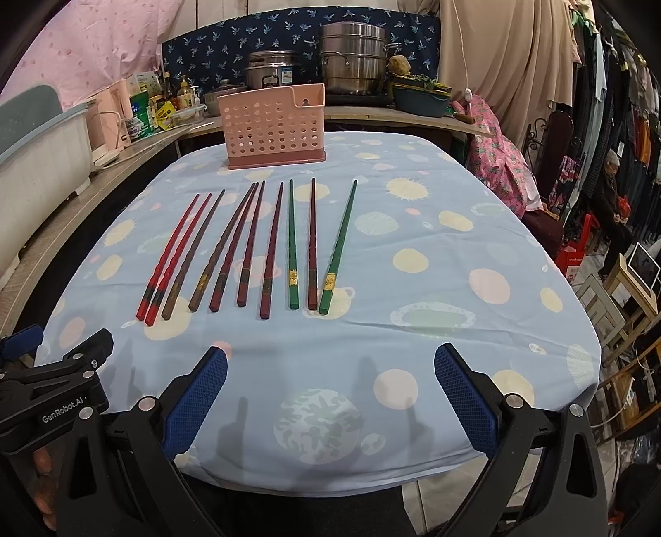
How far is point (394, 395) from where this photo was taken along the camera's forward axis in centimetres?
15.1

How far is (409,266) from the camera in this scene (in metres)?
0.235

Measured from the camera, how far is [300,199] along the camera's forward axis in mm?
326

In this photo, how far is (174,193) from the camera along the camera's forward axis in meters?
0.375

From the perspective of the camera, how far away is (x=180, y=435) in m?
0.061

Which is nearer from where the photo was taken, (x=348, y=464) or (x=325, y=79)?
(x=348, y=464)

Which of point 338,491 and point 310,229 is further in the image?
point 310,229

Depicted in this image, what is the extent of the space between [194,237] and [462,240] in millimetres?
317

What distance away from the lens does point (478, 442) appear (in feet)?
0.206

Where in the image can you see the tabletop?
(433, 256)

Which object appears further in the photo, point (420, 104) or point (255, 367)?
point (420, 104)

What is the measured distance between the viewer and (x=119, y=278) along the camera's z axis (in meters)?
0.231

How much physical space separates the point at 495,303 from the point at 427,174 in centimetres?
27.9

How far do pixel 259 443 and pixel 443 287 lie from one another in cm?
19.3

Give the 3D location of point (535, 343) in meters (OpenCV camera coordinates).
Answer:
(0.176, 0.058, 0.165)

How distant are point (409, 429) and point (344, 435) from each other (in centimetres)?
4.0

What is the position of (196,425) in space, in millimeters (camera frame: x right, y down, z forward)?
(-49, 54, 72)

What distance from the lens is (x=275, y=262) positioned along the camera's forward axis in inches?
9.51
